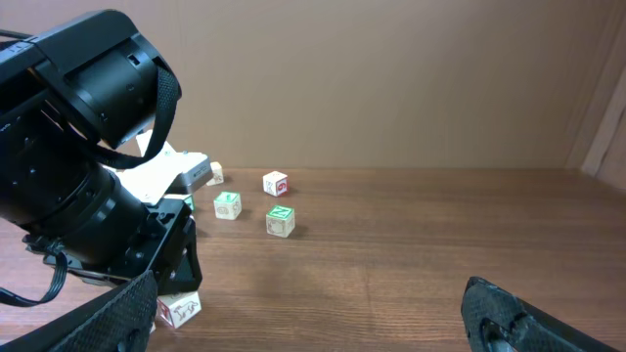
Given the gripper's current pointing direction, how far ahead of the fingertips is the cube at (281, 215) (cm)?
29 cm.
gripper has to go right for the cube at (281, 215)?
No.
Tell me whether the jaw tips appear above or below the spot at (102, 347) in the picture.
Above.
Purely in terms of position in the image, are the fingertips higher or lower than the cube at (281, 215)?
Lower.
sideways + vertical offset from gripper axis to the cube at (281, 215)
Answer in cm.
Left 4 cm, down 15 cm.
